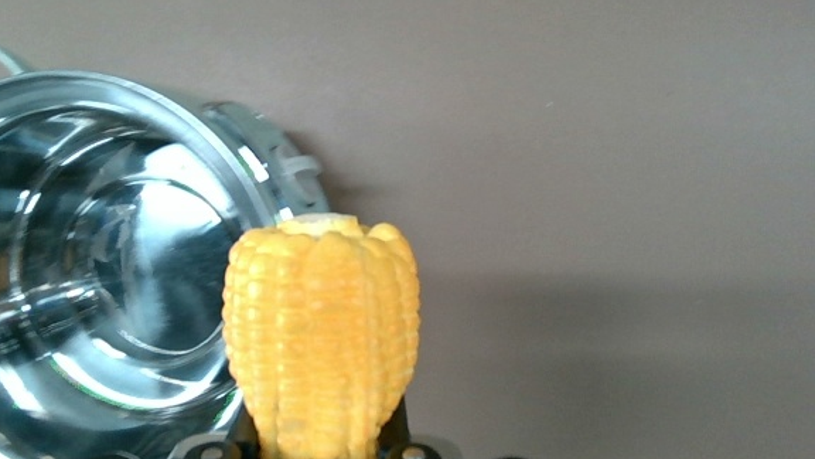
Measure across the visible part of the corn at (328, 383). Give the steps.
True size ≈ 4.2 cm
Edge pixels: (237, 383), (409, 383)
Apparent size = 409 - 237 = 172 px
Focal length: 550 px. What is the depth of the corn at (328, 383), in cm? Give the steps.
Depth = focal length * true size / apparent size = 550 * 4.2 / 172 = 13.4 cm
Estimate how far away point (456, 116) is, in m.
0.391
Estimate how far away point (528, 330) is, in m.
0.394
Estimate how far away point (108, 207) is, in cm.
38.4
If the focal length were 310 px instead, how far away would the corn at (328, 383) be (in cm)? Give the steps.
Depth = focal length * true size / apparent size = 310 * 4.2 / 172 = 7.6 cm
